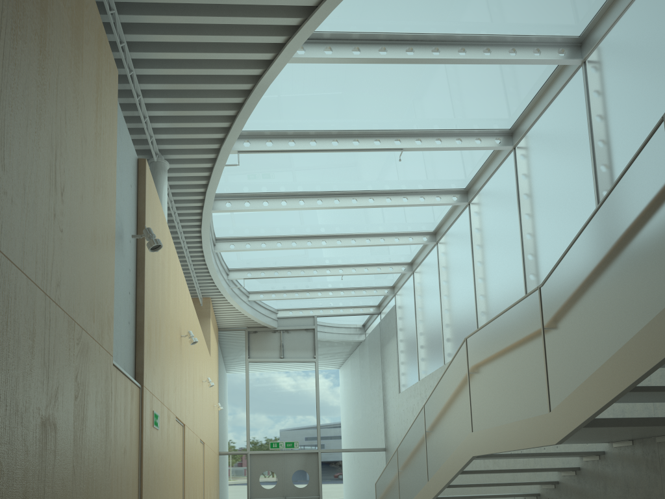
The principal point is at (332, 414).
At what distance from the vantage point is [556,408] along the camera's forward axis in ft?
13.4

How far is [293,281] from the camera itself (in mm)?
13558

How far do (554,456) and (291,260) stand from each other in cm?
796

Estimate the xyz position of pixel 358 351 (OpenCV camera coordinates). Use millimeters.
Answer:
(751, -1841, 16159)

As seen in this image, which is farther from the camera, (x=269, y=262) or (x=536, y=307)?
(x=269, y=262)

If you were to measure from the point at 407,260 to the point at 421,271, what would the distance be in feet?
1.99

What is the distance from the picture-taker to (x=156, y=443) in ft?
17.2

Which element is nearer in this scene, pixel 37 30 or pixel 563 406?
pixel 37 30

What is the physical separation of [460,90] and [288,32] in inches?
109

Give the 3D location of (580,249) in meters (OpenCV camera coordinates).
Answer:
(1.71, -1.14, 3.79)

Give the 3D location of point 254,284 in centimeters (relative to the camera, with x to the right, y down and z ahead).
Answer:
(-191, -320, 1360)

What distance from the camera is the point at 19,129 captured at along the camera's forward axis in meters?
2.21

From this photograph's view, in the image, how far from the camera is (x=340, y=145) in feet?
25.0

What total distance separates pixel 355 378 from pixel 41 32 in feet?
45.1

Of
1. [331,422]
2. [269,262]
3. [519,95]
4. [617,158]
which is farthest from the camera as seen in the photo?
[331,422]

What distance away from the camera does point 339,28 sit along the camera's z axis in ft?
18.9

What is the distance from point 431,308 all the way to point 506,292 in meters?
3.50

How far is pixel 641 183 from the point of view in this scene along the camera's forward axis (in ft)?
10.5

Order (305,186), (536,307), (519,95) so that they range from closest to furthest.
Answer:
(536,307), (519,95), (305,186)

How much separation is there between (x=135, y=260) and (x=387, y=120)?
4.47 meters

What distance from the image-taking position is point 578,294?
383 cm

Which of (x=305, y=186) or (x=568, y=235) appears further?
(x=305, y=186)

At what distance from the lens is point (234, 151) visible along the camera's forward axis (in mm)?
7396
